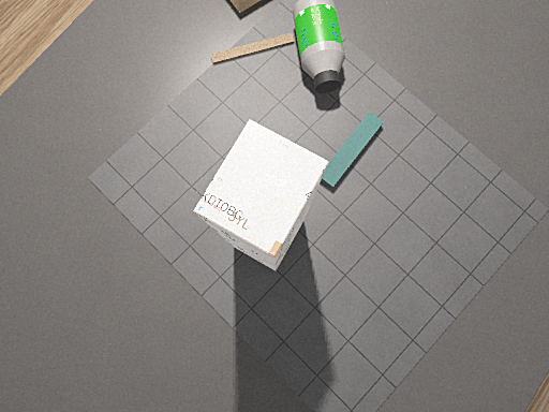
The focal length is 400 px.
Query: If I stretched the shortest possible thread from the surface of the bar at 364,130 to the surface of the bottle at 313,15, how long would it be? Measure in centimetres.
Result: 4.6
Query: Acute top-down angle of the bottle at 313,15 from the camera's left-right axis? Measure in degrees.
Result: 82
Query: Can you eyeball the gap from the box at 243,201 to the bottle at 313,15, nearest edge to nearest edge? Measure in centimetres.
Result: 13.9
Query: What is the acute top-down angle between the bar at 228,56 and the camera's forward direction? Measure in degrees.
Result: 75
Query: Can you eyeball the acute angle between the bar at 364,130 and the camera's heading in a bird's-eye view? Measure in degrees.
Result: 40
